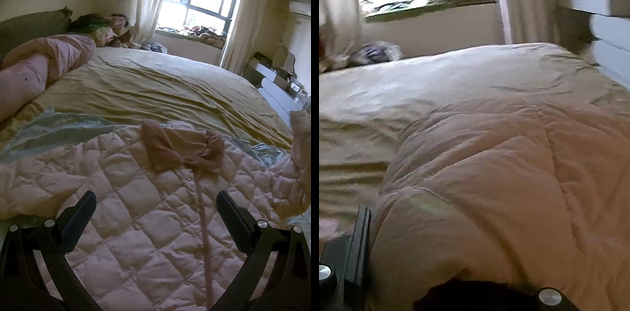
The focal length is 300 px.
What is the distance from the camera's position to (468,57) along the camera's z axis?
132.4cm

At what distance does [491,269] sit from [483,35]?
8.814 feet

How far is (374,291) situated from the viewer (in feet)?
0.27

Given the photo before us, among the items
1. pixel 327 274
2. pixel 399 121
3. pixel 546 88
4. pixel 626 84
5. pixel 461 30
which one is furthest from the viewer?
pixel 461 30

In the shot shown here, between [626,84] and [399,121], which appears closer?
[399,121]

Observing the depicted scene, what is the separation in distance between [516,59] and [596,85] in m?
0.42

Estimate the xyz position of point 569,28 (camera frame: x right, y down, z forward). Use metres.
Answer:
(0.941, -1.121, 2.460)

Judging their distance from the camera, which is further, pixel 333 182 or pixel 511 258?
pixel 333 182

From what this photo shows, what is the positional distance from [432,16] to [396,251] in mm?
2657

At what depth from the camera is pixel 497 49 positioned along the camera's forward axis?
139.3cm

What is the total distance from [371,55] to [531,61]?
147.6cm

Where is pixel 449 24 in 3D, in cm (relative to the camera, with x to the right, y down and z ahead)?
(-17.2, -116.0, 245.6)

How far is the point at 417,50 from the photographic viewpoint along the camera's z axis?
2.50 meters

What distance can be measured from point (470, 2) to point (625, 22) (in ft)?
4.60

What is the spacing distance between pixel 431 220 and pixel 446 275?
0.059ft

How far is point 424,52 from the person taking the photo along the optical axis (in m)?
2.52

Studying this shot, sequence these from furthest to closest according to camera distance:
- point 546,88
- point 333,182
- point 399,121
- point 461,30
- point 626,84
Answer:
point 461,30 > point 626,84 > point 546,88 > point 399,121 > point 333,182

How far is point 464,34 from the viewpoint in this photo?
2.51 metres

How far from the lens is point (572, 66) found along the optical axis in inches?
42.38

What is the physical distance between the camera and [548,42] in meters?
2.51

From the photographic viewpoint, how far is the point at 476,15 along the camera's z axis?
243.4 cm

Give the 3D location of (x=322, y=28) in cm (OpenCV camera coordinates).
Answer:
(-121.5, -107.6, 205.2)

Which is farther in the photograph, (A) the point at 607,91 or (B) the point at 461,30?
(B) the point at 461,30
